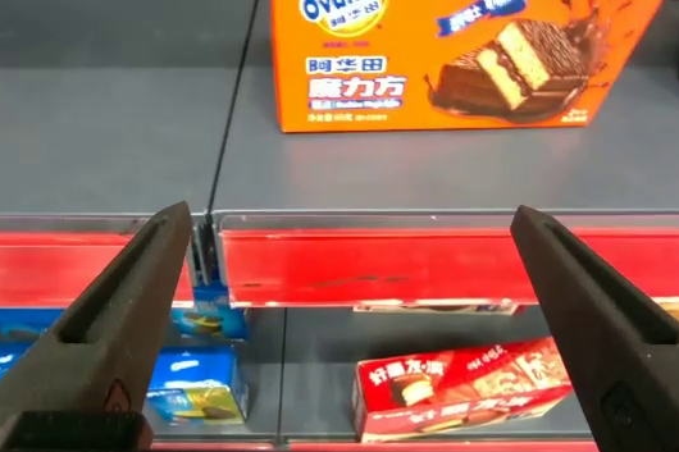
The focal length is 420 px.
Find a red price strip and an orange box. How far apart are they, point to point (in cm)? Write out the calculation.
Red price strip: pixel (352, 266), depth ~ 19.9 cm
Orange box: pixel (449, 64), depth ~ 20.2 cm
Gap across the image ~ 10.8 cm
Depth gap = 20.2 - 19.9 = 0.3 cm
Straight-line distance = sqrt(gap across the image**2 + depth gap**2) = sqrt(10.8**2 + 0.3**2) = 10.8 cm
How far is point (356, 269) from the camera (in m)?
0.200
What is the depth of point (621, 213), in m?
0.196
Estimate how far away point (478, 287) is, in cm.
20.5
